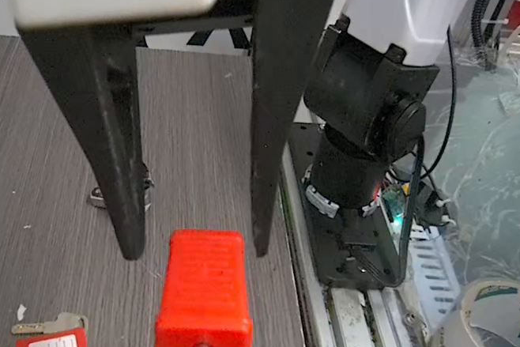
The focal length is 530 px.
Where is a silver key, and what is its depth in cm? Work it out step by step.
Location: (68, 318)
Endpoints: (11, 332), (86, 318)
Apparent span = sqrt((86 - 11)^2 + (332 - 318)^2) = 76 px
Actual span ≈ 5.3 cm
Depth = focal length * actual span / apparent span = 530 * 5.3 / 76 = 37.0 cm
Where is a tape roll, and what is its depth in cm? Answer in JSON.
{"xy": [510, 309], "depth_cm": 38.6}
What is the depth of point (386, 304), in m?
0.420
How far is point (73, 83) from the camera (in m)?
0.144
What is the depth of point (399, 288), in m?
0.427
